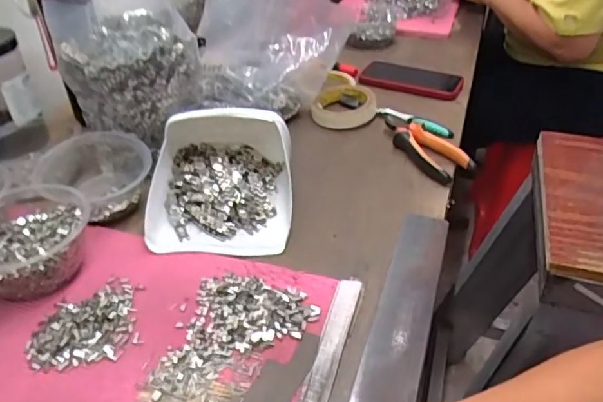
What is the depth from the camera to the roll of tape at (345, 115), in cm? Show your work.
Opposite edges: (310, 108), (377, 108)
Actual span across the view ≈ 10.1 cm
Span in pixels = 377 − 310 = 67 px
Focal length ≈ 510 px
Depth = focal length × actual span / span in pixels = 510 × 10.1 / 67 = 76.9 cm
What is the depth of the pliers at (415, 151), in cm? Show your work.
Opposite edges: (383, 116), (474, 170)
Actual span across the view ≈ 14.3 cm
Span in pixels = √((474 − 383)² + (170 − 116)²) = 106 px
Depth = focal length × actual span / span in pixels = 510 × 14.3 / 106 = 68.8 cm
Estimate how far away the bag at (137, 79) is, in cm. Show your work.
Opposite edges: (152, 10), (153, 150)
Actual span across the view ≈ 17.2 cm
Span in pixels = √((153 − 152)² + (150 − 10)²) = 140 px
Depth = focal length × actual span / span in pixels = 510 × 17.2 / 140 = 62.7 cm
